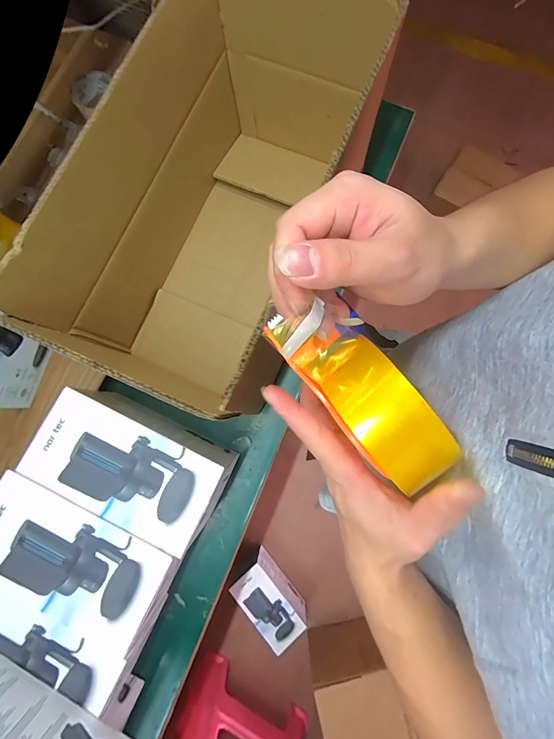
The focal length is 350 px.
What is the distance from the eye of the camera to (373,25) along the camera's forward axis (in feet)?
1.255

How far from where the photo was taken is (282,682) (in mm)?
1306

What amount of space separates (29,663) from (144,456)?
25.2 cm

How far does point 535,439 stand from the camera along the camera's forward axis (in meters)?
0.201

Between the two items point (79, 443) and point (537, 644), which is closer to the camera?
point (537, 644)

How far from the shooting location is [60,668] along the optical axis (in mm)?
440

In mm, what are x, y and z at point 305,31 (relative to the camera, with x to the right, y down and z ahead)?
(38, -444, 425)

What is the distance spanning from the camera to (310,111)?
54.2cm

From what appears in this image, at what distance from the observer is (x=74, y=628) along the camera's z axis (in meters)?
0.439

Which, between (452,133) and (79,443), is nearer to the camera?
(79,443)

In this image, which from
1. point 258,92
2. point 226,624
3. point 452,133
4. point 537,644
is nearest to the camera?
point 537,644

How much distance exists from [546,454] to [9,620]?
0.570m

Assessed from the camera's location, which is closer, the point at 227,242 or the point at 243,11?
the point at 243,11

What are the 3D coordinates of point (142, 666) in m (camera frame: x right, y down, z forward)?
(-0.202, 0.447, 0.586)

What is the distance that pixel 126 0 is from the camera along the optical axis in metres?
0.735

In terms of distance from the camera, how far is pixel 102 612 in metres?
0.438

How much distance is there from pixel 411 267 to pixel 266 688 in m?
1.570

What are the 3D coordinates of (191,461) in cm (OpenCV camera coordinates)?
(-10.5, 11.1, 45.4)

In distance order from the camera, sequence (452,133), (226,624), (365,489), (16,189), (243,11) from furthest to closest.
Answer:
(452,133) > (226,624) > (16,189) > (243,11) > (365,489)

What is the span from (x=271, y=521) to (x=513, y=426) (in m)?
1.235

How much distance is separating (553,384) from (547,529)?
3.03 inches

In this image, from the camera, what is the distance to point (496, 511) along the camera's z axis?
21.1 centimetres

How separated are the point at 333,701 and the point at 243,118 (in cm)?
143.2
